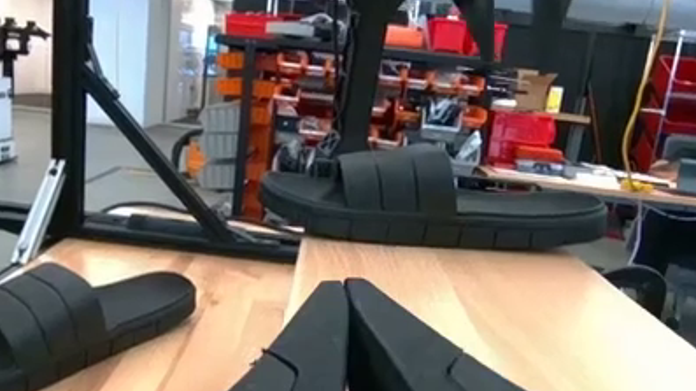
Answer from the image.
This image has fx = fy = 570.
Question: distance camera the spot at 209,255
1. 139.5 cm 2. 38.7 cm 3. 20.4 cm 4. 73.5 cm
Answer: 4

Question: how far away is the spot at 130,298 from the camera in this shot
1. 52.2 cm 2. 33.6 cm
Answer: 1

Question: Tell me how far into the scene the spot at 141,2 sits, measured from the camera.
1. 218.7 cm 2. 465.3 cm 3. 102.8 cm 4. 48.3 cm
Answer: 2

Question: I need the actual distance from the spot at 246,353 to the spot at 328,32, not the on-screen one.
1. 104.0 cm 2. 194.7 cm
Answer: 2

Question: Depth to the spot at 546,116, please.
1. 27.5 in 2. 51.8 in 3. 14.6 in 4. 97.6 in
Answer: 4

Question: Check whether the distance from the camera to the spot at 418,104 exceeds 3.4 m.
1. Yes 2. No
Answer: 2

